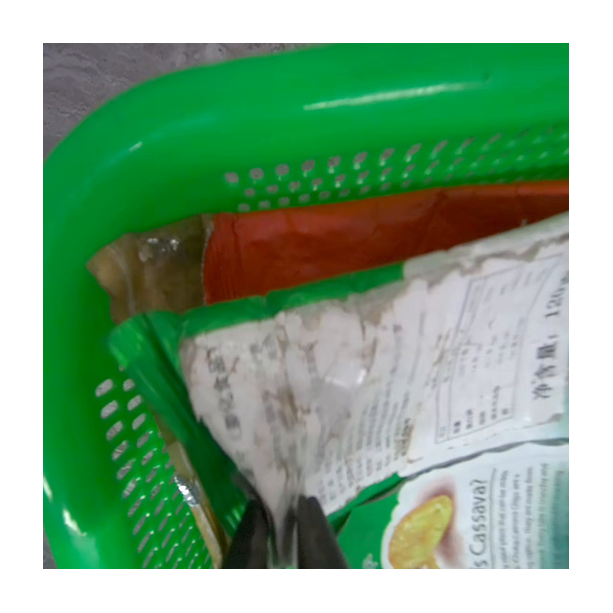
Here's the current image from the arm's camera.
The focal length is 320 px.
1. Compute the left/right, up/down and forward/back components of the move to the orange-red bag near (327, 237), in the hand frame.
Right 1.6 cm, up 6.5 cm, forward 5.2 cm
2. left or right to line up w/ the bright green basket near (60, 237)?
Left
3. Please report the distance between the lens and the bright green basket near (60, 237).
7.8 cm
